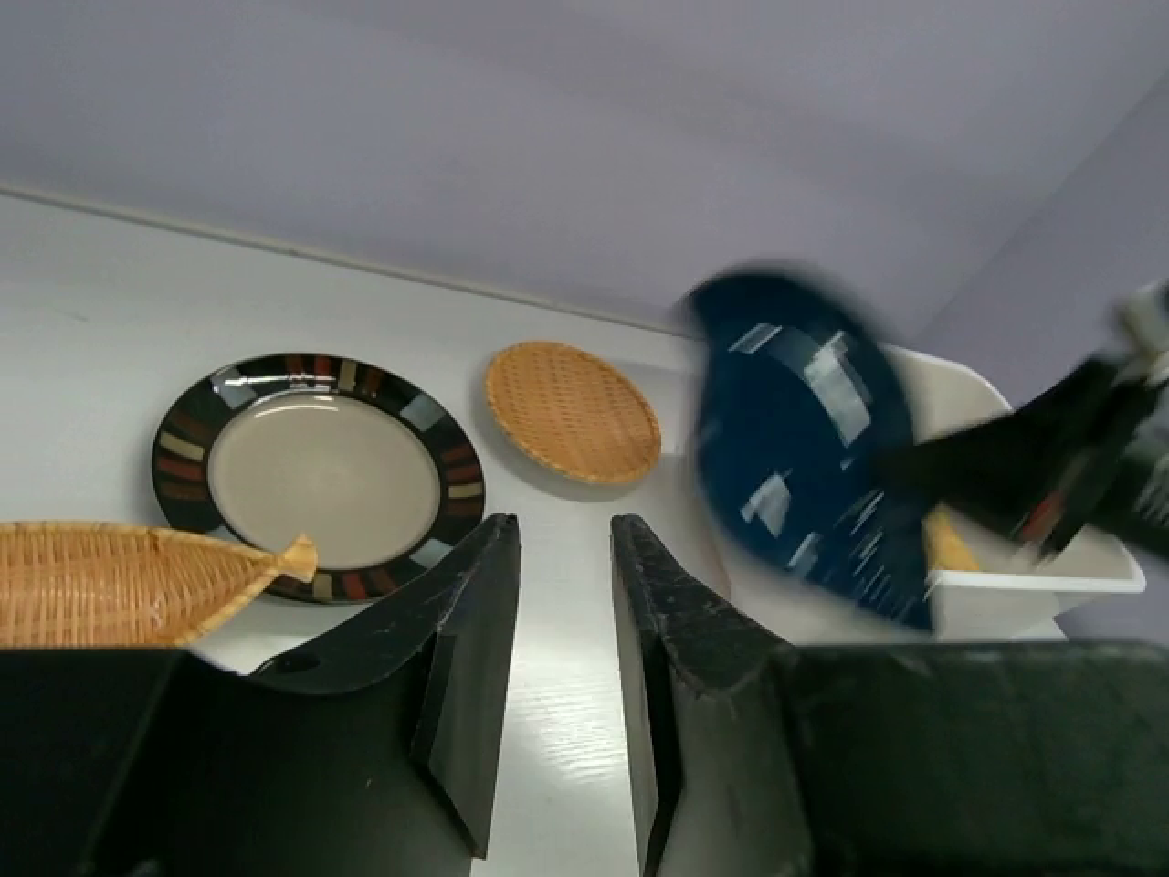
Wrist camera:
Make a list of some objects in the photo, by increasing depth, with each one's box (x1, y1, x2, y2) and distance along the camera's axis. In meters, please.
wicker basket: [0, 523, 316, 649], 0.378 m
plate with patterned rim: [152, 353, 486, 603], 0.525 m
wicker basket: [486, 342, 661, 484], 0.670 m

